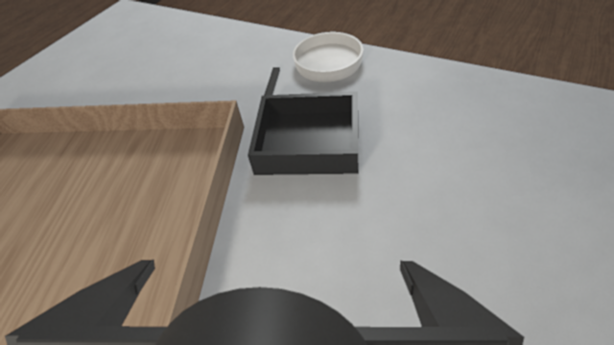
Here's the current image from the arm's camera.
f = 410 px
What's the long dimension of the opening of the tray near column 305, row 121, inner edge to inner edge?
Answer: 85 millimeters.
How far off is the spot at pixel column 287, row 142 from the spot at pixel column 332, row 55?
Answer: 151 millimeters.
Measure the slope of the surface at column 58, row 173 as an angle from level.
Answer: 0°.
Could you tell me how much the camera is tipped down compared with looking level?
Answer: 48°.
